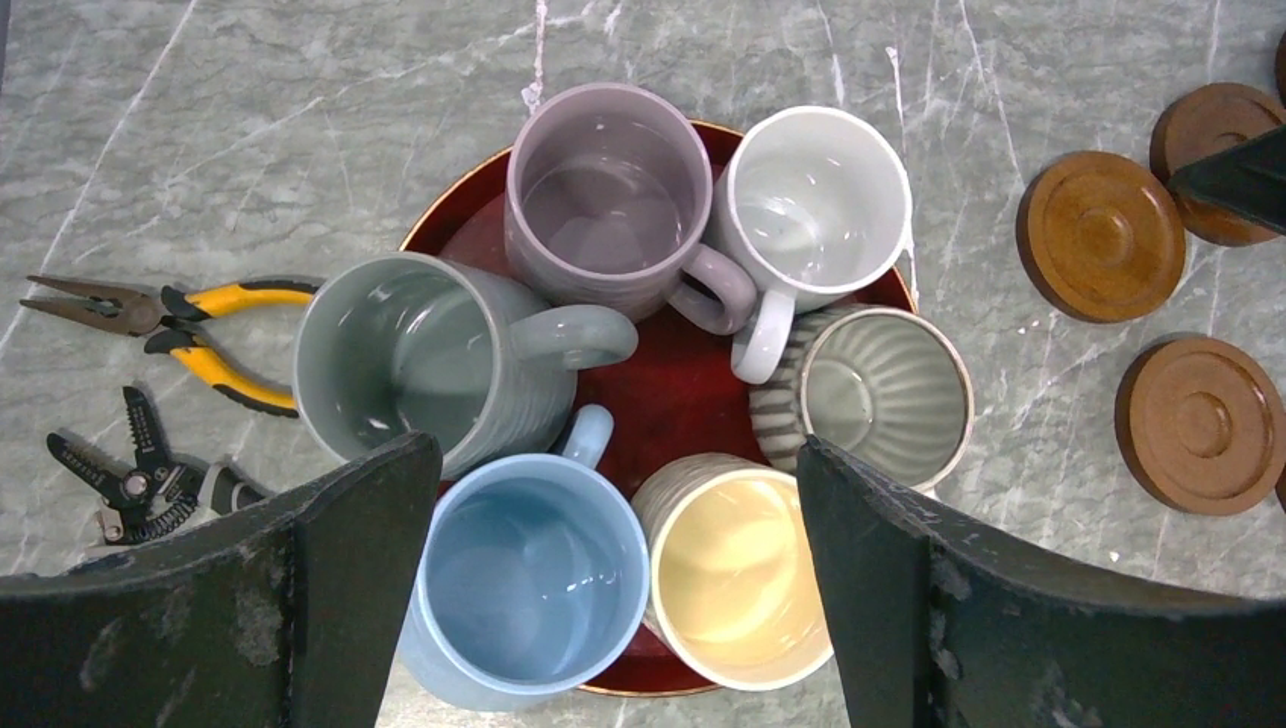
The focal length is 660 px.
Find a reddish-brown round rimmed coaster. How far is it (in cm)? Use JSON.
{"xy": [1198, 402], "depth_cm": 40.2}
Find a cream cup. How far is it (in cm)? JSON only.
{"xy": [734, 615], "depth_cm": 31.0}
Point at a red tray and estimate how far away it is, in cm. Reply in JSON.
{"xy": [672, 393], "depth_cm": 36.5}
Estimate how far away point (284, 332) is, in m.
0.343
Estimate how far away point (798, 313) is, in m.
0.321
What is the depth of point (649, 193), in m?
0.371
